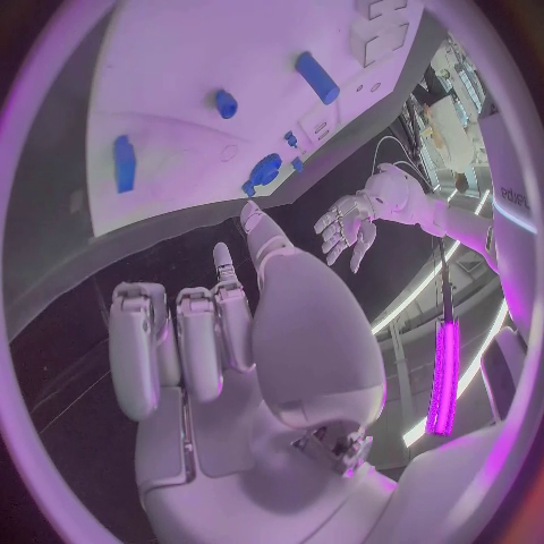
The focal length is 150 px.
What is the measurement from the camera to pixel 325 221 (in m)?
0.308

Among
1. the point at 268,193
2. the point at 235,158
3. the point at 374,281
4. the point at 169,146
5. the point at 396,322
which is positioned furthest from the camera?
the point at 396,322

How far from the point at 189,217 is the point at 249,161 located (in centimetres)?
12.3

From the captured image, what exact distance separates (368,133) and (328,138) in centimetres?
29.3

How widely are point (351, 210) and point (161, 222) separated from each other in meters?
0.357

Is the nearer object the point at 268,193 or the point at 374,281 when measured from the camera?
the point at 268,193

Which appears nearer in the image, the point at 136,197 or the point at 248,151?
the point at 136,197

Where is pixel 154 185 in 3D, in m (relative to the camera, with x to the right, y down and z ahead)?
(-0.111, -0.069, 0.118)

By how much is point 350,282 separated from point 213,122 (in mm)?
1200

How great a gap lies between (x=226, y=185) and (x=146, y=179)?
0.438 ft

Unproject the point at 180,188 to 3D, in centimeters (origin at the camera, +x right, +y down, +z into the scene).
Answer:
(-10.2, -7.9, 15.4)

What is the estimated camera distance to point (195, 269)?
2.488 ft

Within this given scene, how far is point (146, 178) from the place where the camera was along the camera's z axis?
0.103 metres

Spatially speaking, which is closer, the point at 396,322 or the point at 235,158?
the point at 235,158

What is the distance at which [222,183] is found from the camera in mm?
210

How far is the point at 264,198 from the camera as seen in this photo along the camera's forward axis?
1.415ft

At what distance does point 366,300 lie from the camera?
1.099 meters

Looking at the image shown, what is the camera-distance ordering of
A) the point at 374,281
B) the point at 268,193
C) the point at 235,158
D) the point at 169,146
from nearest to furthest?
the point at 169,146 < the point at 235,158 < the point at 268,193 < the point at 374,281

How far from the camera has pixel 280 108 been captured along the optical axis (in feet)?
0.423

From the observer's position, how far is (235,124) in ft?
0.377

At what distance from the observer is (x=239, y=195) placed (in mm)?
291

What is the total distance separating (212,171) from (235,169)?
0.041 m

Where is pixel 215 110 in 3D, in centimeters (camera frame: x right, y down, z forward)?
(-4.0, -10.1, 8.9)
